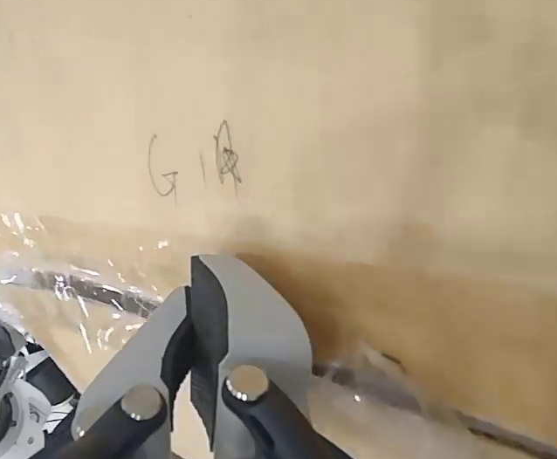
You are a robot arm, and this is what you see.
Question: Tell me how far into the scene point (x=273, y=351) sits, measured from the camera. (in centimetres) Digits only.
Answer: 8.9

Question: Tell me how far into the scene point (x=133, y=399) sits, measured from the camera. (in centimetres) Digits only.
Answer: 7.5

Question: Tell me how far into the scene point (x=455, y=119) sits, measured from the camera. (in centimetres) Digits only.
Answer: 7.5

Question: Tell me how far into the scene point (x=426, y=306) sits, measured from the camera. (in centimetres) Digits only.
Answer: 9.1

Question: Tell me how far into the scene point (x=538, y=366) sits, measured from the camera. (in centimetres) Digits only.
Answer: 8.3

